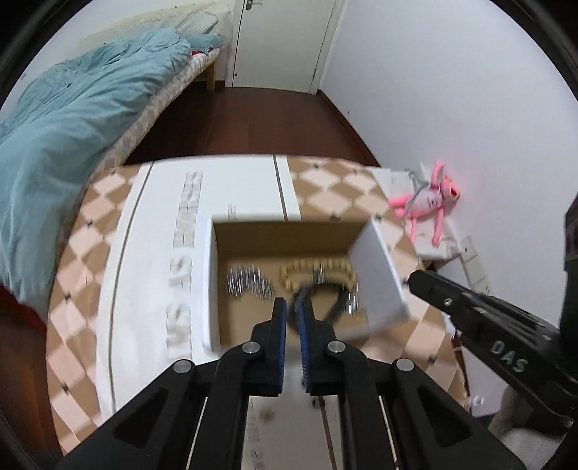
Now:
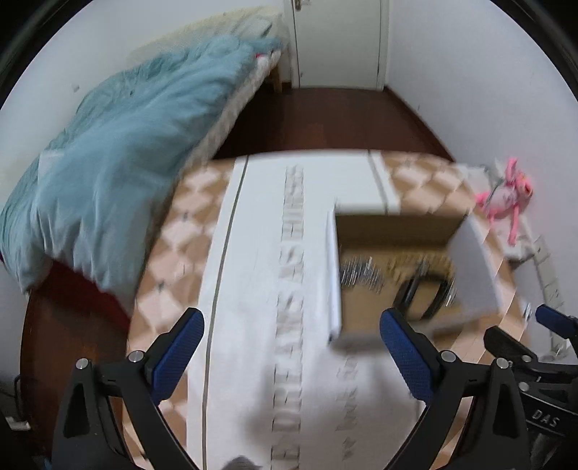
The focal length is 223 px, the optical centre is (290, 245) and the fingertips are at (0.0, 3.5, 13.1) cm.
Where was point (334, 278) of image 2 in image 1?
[207, 290]
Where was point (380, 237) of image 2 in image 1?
[269, 245]
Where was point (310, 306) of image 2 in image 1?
[197, 318]
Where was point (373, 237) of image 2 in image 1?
[263, 245]
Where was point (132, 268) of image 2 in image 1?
[43, 279]
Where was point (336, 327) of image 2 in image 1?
[205, 342]
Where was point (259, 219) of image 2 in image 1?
[153, 227]
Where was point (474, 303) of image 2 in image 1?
[380, 310]
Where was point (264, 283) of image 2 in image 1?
[156, 294]
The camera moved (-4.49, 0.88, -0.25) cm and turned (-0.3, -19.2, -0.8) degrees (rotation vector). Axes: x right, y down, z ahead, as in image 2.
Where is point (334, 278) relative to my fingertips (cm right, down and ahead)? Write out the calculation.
Match in image 1: (207, 290)
Lens distortion: too large to triangulate
Estimated depth: about 17.6 cm
Right of the camera = (x - centre x) * depth / focal length = (334 - 290) * 17.6 / 223 = 3.5 cm
Down from the camera = (y - centre y) * depth / focal length = (278 - 245) * 17.6 / 223 = 2.6 cm
From the fingertips = (right, down, depth) - fingertips = (3.5, 2.6, 17.6) - (0.0, 3.5, 13.1) = (3.5, -0.9, 4.5) cm
Between the fingers? no
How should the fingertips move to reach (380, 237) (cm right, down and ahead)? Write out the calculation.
Match in image 1: (269, 245)
Lens distortion: too large to triangulate
Estimated depth: about 24.6 cm
Right of the camera: about 10.5 cm
Down from the camera: about -1.0 cm
From the fingertips = (right, down, depth) - fingertips = (10.5, -1.0, 24.6) - (0.0, 3.5, 13.1) = (10.5, -4.5, 11.5) cm
Between the fingers? no
